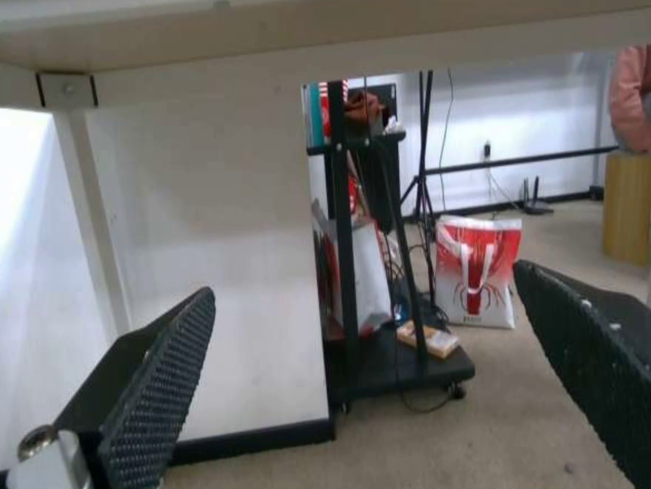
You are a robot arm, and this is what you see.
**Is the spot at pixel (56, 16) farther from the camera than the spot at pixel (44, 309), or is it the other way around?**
The spot at pixel (44, 309)

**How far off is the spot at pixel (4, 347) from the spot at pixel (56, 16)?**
75.8 cm

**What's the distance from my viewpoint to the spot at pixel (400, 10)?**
49.7 cm

